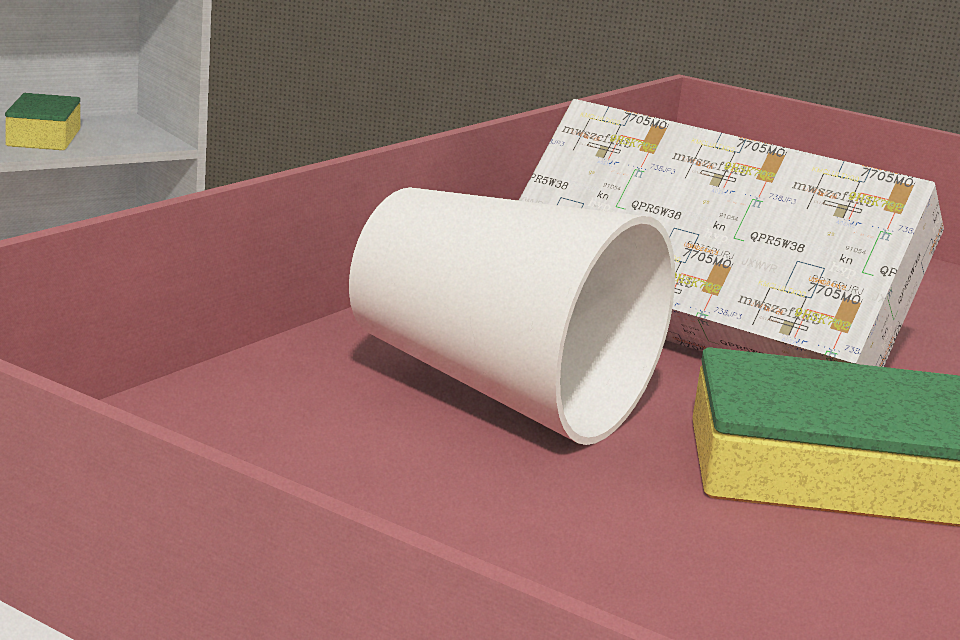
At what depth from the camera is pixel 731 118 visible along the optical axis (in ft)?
3.10

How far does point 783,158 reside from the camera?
0.70 m

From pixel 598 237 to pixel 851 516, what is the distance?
5.42 inches

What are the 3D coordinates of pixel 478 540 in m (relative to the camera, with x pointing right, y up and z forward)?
(-0.001, -0.074, 0.526)

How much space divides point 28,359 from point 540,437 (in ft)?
0.64

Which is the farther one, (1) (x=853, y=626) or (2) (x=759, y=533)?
(2) (x=759, y=533)

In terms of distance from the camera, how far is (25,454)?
0.44m

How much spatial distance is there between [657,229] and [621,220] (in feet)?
0.09

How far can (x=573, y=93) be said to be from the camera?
11.352 ft

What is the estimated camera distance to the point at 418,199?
0.63 m

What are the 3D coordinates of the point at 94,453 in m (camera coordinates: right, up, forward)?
(-0.106, -0.037, 0.427)

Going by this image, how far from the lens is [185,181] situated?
75.89 inches

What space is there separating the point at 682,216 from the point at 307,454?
22.6 cm

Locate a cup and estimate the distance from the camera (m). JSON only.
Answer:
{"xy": [518, 300], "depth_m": 0.573}

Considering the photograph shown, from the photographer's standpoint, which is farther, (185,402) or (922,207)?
(922,207)

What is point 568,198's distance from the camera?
0.73 metres

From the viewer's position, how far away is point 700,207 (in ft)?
2.32

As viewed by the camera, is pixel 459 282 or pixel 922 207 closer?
pixel 459 282
